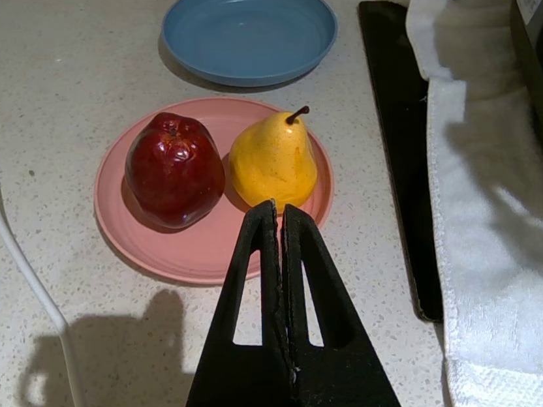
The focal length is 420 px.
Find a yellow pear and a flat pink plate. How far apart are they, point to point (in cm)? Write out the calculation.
Yellow pear: pixel (273, 159), depth ≈ 27.9 cm
Flat pink plate: pixel (179, 252), depth ≈ 30.4 cm
Gap across the image ≈ 9.0 cm
Depth gap = 30.4 − 27.9 = 2.5 cm
Distance = √(gap across the image² + depth gap²) = √(9.0² + 2.5²) = 9.3 cm
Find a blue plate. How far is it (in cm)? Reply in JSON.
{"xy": [250, 36], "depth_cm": 45.8}
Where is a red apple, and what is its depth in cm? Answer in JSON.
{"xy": [175, 167], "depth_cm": 26.3}
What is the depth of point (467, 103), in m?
0.396
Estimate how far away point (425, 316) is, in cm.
28.9
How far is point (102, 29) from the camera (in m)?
0.464
